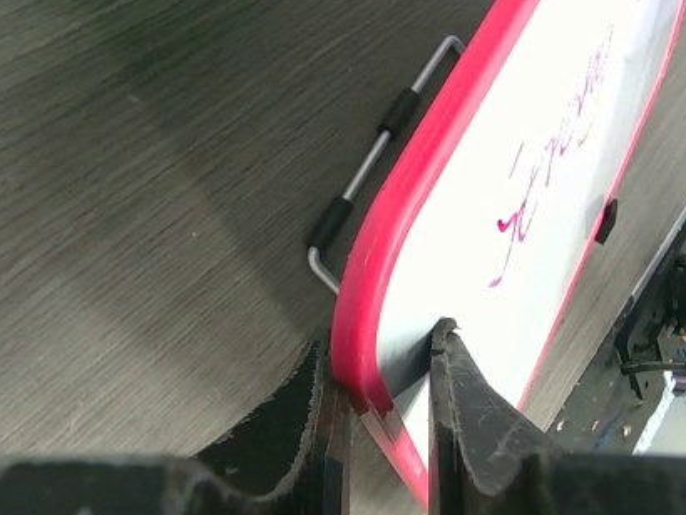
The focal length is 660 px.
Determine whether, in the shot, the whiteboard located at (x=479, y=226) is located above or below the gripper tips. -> Above
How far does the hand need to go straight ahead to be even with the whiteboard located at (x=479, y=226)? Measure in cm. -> Around 1.9 cm
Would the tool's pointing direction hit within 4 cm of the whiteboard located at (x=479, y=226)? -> Yep
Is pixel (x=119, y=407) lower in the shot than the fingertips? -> Yep
